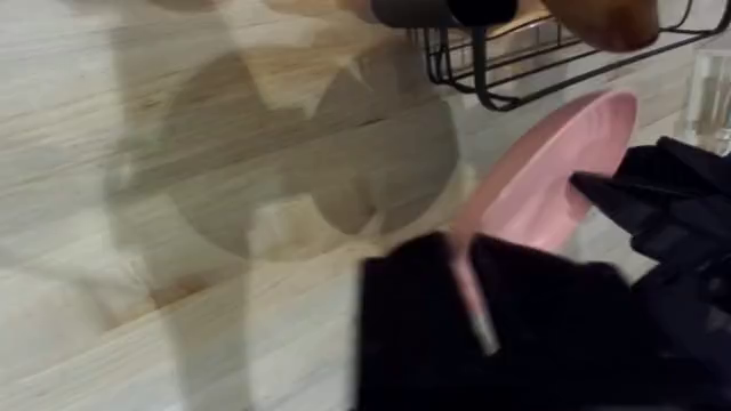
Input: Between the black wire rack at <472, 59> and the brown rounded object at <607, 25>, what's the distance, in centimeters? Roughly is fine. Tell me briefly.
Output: Around 28 cm.
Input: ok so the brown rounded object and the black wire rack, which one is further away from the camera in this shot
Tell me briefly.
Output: Looks like the black wire rack.
